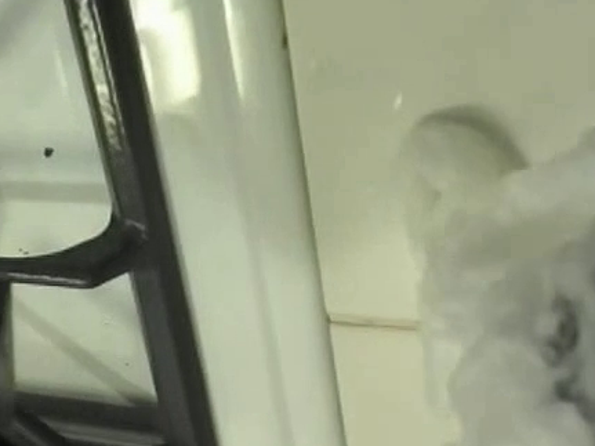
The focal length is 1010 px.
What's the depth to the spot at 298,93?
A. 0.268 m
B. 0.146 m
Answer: A.
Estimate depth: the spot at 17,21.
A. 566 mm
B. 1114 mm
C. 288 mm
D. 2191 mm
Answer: C.
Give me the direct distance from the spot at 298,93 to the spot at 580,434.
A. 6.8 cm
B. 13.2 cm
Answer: B.
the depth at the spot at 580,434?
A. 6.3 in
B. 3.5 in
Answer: A.
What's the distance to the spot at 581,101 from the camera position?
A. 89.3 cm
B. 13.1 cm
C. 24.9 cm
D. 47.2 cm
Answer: C.
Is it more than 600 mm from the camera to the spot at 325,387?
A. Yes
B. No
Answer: B.
